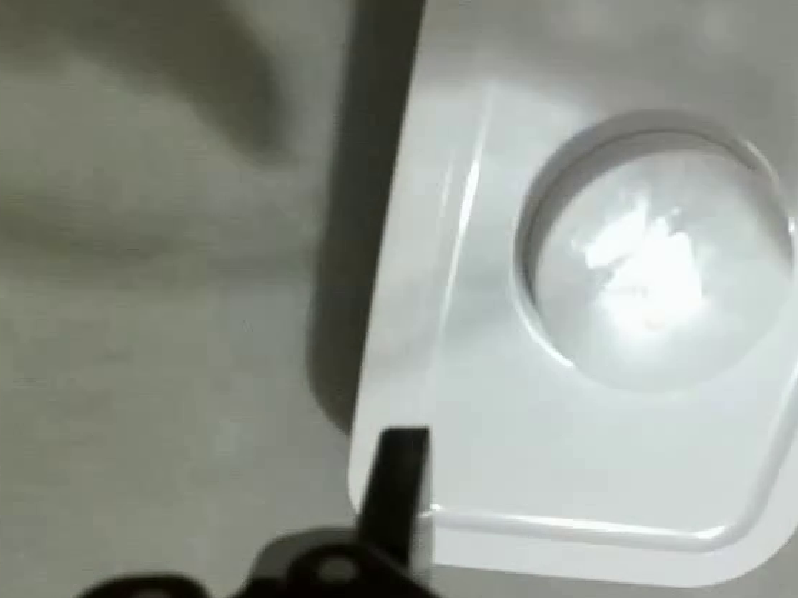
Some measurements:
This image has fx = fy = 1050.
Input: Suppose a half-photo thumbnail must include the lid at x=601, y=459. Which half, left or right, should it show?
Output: right
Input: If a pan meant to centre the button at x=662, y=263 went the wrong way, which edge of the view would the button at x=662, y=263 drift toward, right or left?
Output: right
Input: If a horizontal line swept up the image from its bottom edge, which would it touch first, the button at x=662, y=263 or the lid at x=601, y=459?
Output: the lid
